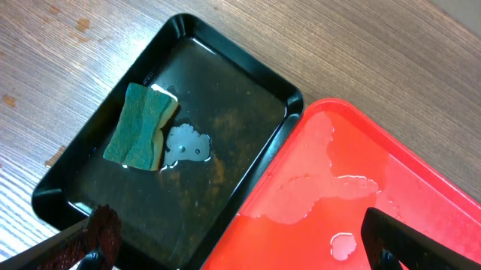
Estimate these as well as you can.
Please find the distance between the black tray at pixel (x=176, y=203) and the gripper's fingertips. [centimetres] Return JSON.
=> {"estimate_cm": 22.1}
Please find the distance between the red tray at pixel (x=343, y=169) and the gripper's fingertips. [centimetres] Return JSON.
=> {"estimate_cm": 26.9}
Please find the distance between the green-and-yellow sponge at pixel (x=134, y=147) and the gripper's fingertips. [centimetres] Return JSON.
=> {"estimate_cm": 21.3}
